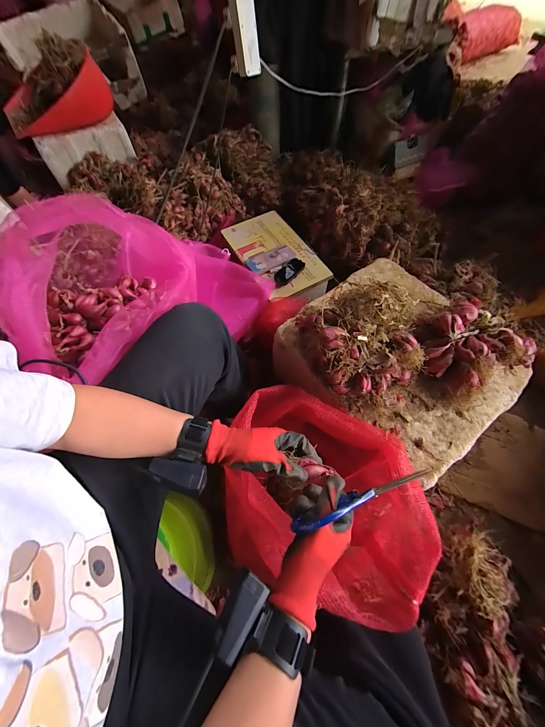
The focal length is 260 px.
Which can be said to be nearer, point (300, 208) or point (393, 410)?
point (393, 410)

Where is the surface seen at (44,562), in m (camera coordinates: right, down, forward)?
(-0.191, 0.167, 0.216)

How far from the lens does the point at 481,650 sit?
55.1 centimetres

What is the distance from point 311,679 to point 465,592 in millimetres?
441

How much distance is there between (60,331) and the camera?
1.596ft

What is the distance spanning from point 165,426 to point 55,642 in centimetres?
19.2

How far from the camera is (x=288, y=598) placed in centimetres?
28.3

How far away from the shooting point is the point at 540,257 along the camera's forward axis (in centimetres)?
107.5

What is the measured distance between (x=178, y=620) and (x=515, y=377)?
753 mm

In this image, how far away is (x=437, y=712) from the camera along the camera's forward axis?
31.3cm

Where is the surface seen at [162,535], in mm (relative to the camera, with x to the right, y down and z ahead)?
(-203, 318, 478)

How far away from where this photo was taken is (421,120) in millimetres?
1231

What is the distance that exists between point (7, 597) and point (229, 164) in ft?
4.761

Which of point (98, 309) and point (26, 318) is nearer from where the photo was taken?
point (26, 318)

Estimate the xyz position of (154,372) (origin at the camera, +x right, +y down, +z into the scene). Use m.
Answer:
(-0.172, 0.013, 0.376)

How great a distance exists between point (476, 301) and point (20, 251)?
2.529 ft

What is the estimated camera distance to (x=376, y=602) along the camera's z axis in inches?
15.20

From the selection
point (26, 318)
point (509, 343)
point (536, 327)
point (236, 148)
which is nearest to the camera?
point (26, 318)

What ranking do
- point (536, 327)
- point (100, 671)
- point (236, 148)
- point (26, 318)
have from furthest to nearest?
point (236, 148) → point (536, 327) → point (26, 318) → point (100, 671)

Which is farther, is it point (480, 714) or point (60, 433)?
point (480, 714)

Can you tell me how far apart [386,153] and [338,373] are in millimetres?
1415

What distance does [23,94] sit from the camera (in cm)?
114.7

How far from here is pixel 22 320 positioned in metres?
0.381
